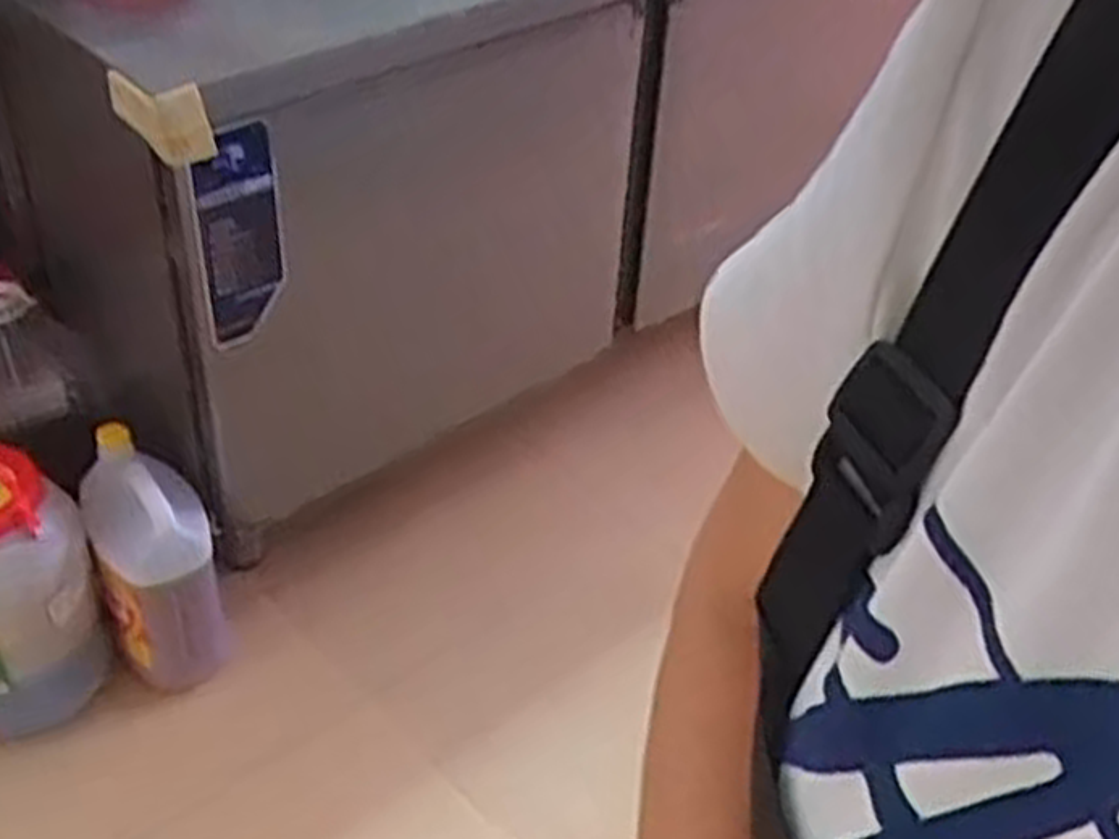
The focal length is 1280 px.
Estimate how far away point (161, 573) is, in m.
1.523
